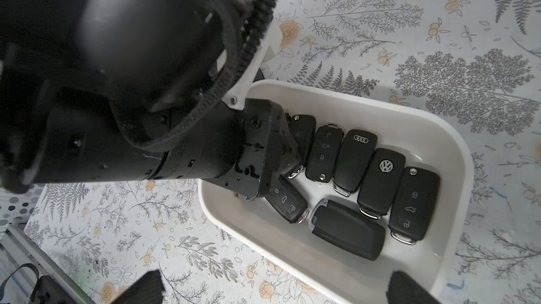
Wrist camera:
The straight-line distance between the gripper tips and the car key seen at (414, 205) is 7 inches.
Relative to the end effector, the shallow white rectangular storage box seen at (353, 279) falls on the right.
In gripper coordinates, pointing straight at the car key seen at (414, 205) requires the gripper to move down.
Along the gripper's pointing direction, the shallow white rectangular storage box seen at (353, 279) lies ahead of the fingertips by 4 inches.
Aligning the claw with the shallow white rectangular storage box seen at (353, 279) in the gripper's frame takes 3 inches to the right and 5 inches down.
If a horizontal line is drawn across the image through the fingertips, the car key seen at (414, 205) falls above it.
